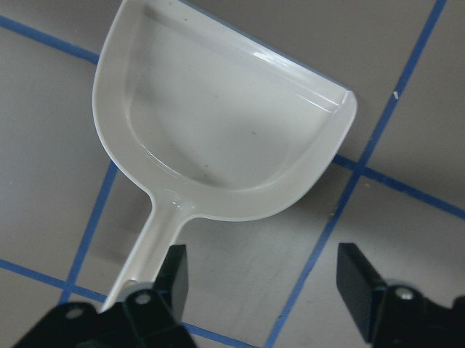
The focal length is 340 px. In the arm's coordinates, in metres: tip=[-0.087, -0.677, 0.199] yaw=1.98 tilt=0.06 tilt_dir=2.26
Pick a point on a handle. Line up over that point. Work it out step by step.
Handle: pixel (170, 214)
Going straight down, the gripper lands at: (242, 175)
Gap right in the image ~ -0.070 m
Gap up in the image ~ -0.028 m
Image right, in the arm's axes = (cos(yaw), sin(yaw)) = (cos(1.98), sin(1.98)) = (-0.398, 0.917)
Image up, in the arm's axes = (-sin(yaw), cos(yaw)) = (-0.917, -0.398)
Move = gap right * image right + gap up * image up = -0.070 * (-0.398, 0.917) + (-0.028) * (-0.917, -0.398) = (0.054, -0.053) m
Target = tip + move = (-0.087, -0.677) + (0.054, -0.053) = (-0.033, -0.730) m
Distance to move = sqrt(0.054**2 + (-0.053)**2) = 0.076 m
Already lined up (within 0.02 m)? 0.076 >= 0.02, so no
